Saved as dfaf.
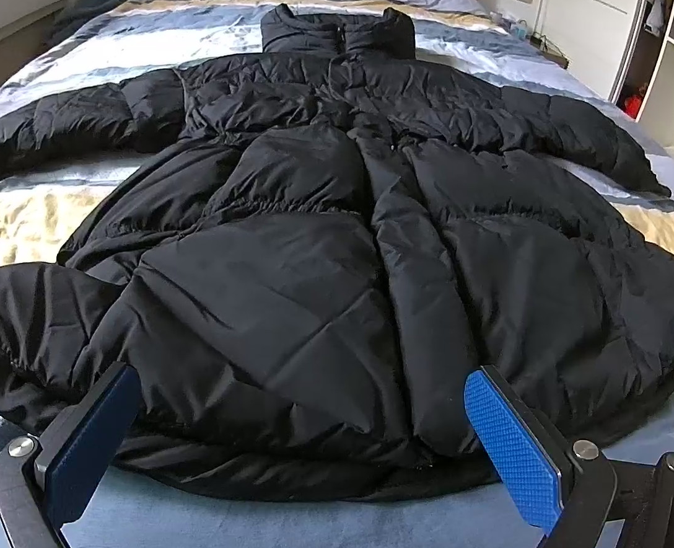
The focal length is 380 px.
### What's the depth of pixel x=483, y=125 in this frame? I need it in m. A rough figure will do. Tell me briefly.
Somewhere near 0.44 metres.

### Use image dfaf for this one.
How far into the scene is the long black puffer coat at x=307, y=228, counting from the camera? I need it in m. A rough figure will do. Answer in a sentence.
It's 0.26 metres away.

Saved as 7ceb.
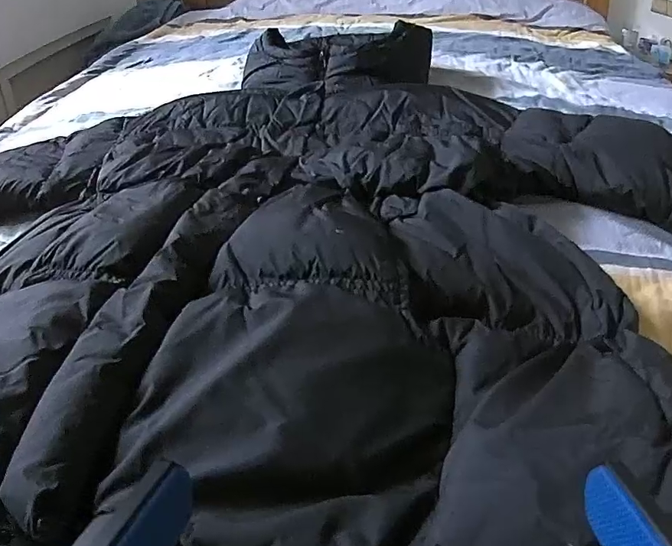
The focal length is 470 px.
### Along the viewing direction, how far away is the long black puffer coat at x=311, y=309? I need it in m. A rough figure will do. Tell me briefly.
0.27 metres or so.

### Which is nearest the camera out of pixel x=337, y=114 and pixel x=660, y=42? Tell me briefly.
Pixel x=337, y=114, it seems.

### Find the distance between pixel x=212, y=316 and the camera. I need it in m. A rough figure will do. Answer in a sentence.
I'd estimate 0.28 metres.

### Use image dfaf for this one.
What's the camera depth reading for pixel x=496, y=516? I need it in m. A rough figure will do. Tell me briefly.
Roughly 0.19 metres.

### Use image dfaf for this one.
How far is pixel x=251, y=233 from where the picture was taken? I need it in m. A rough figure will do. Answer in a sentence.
The depth is 0.25 metres.

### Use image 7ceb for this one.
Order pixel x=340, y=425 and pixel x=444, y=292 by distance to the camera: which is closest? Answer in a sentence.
Pixel x=340, y=425 is in front.

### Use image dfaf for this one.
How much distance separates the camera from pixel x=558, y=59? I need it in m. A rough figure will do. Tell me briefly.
Somewhere near 1.59 metres.

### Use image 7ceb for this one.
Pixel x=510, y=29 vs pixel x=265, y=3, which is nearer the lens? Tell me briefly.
Pixel x=510, y=29, I think.

